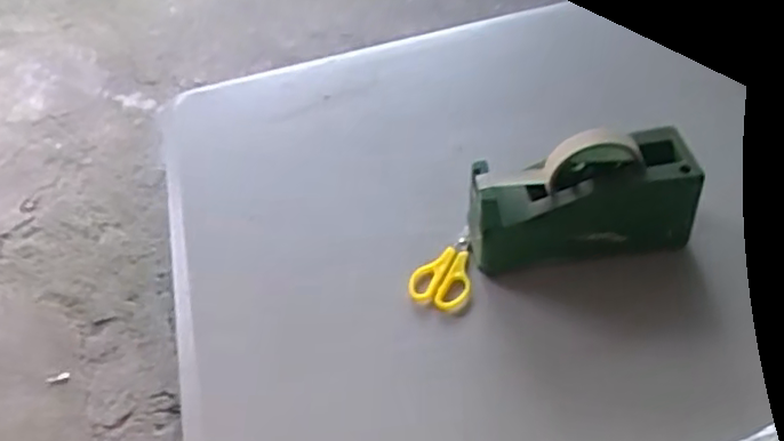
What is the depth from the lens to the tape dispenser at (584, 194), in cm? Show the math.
Opposite edges: (467, 216), (703, 182)
Real size parallel to the image plane ≈ 21.7 cm
Size in the image = √((703 − 467)² + (216 − 182)²) = 238 px
Focal length ≈ 710 px
Distance from the camera = focal length × real size ÷ size in the image = 710 × 21.7 ÷ 238 = 64.7 cm
